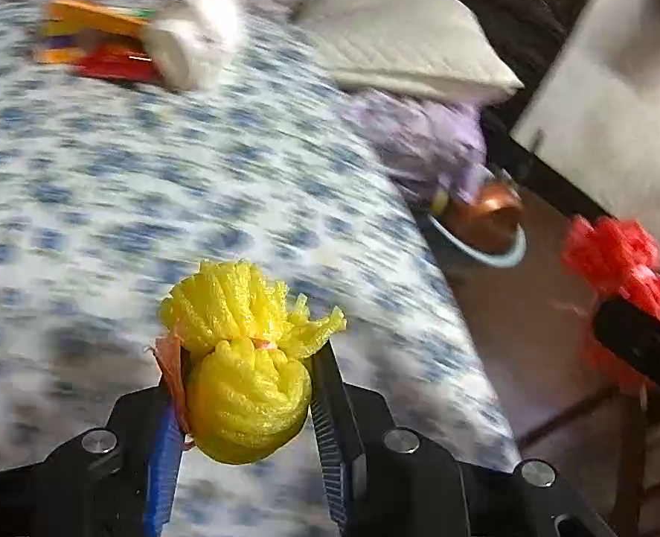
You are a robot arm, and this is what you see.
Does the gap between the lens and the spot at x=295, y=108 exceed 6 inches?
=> Yes.
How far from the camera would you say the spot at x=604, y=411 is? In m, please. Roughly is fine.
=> 1.05 meters.
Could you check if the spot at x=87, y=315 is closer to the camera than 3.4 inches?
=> No.
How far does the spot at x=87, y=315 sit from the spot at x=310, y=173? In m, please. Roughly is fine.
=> 0.17 meters.
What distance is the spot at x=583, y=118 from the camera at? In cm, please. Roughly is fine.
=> 136 centimeters.
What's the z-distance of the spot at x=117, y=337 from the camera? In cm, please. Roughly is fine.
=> 18 centimeters.
